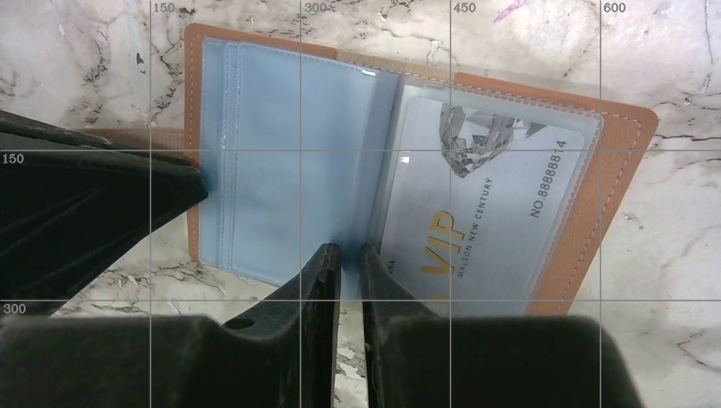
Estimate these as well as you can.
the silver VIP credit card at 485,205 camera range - 132 millimetres
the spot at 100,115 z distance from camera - 165 millimetres
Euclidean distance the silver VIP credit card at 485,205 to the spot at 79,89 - 182 millimetres
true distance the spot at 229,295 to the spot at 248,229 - 42 millimetres
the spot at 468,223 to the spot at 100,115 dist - 167 millimetres
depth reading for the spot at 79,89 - 163 millimetres
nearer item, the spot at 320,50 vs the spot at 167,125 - the spot at 320,50
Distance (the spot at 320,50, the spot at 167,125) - 77 millimetres
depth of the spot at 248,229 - 160 millimetres
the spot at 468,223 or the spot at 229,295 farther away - the spot at 229,295
